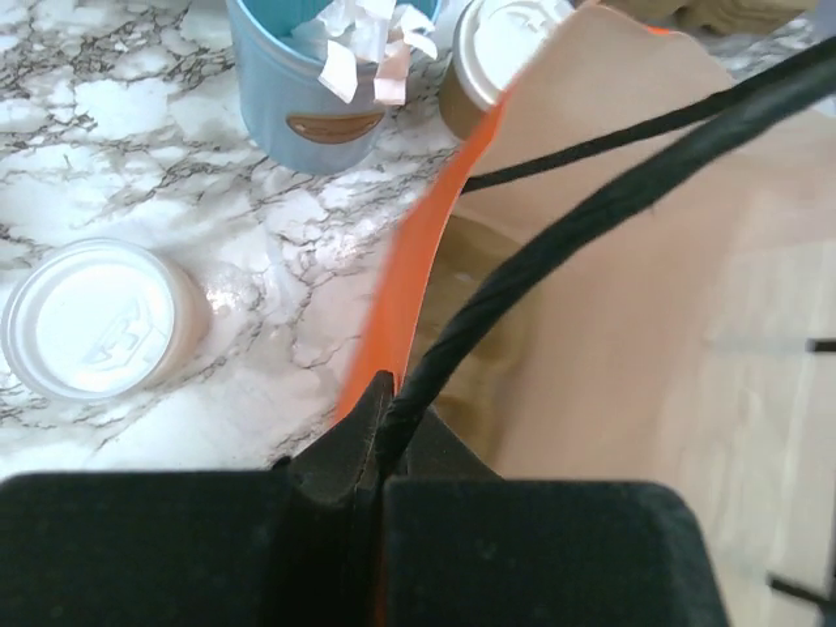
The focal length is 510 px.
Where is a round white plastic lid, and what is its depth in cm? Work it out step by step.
Pixel: (88, 320)
Edges: (80, 399), (96, 240)
Apparent size = √((96 − 80)² + (399 − 240)²) = 160 px
Actual size ≈ 9.3 cm
Distance = focal length × actual size / apparent size = 510 × 9.3 / 160 = 29.6 cm
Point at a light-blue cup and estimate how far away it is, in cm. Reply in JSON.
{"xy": [308, 131], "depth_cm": 30.2}
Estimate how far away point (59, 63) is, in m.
0.339
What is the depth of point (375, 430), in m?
0.099
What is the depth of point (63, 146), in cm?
33.8
